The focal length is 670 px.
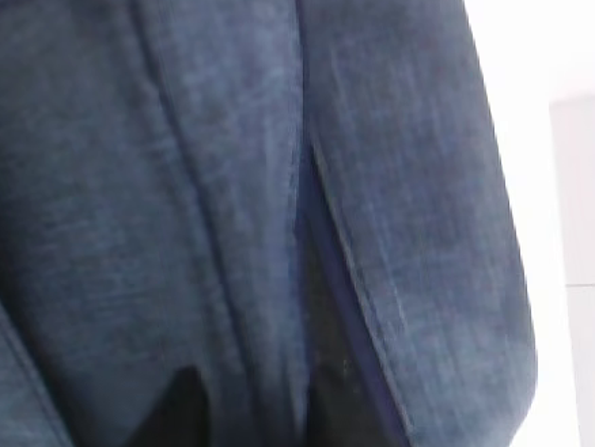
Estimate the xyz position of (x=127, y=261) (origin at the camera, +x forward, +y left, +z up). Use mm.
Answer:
(101, 26, -6)

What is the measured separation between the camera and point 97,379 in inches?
4.26

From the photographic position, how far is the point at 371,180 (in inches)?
5.00

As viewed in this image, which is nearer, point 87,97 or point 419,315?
point 87,97

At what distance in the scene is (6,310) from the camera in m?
0.106

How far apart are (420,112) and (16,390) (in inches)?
3.41

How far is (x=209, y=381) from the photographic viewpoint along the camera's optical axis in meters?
0.104

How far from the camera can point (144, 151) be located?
0.308 ft

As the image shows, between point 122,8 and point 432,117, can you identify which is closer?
point 122,8

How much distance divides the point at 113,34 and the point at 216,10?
0.047 ft

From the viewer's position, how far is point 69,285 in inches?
4.08

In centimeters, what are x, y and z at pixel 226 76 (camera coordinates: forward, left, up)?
(9.4, 1.0, 2.1)

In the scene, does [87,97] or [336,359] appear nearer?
[87,97]

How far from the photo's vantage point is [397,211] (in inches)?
5.13

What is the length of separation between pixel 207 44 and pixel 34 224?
1.53 inches

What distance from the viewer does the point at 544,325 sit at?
2.344ft

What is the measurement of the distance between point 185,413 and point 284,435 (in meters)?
0.017

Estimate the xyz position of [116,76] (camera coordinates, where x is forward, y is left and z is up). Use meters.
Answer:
(0.091, 0.025, 0.020)

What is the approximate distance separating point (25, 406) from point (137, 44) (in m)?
0.064

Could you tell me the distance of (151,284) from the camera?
101 mm

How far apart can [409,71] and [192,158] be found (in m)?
0.049
